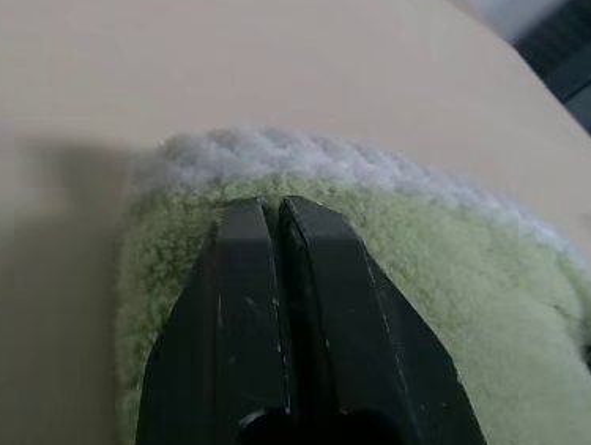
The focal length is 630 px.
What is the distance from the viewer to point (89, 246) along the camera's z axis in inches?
3.72

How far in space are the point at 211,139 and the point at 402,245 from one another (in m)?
0.041

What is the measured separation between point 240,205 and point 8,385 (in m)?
0.042

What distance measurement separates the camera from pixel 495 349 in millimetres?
121

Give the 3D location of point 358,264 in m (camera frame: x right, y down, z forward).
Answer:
(0.007, 0.005, 0.077)

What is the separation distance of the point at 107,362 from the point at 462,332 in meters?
0.064

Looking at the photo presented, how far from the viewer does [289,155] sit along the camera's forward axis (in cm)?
11.3

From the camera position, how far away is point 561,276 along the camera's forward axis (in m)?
0.164

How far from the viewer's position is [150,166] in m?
0.107

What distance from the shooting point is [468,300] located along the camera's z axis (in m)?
0.125

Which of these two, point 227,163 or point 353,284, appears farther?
point 227,163

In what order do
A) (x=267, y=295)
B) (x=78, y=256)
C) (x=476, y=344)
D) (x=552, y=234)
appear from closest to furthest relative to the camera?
(x=267, y=295)
(x=78, y=256)
(x=476, y=344)
(x=552, y=234)

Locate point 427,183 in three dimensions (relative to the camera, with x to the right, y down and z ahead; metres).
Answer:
(0.029, -0.009, 0.141)

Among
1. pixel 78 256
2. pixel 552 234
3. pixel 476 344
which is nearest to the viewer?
pixel 78 256

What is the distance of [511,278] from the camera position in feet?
0.473

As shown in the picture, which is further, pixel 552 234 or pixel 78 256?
pixel 552 234

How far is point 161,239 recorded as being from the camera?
3.72 inches

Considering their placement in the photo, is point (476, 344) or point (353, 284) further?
point (476, 344)

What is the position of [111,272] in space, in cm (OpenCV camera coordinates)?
(-2.8, 0.8, 9.4)

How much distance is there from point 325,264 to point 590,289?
0.399ft

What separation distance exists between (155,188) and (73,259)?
19 millimetres

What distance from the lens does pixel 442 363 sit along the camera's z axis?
0.069m
